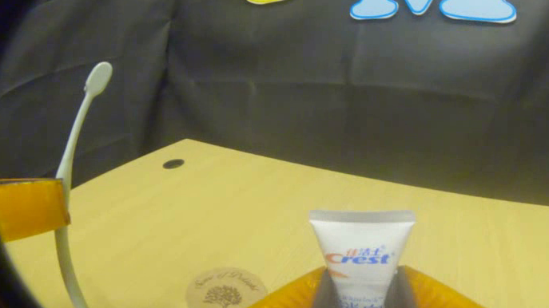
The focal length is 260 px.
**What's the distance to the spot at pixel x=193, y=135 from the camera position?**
35.9 inches

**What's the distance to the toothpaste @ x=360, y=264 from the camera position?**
4.2 inches

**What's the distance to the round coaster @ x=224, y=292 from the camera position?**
9.0 inches

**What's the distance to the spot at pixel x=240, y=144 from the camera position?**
32.4 inches

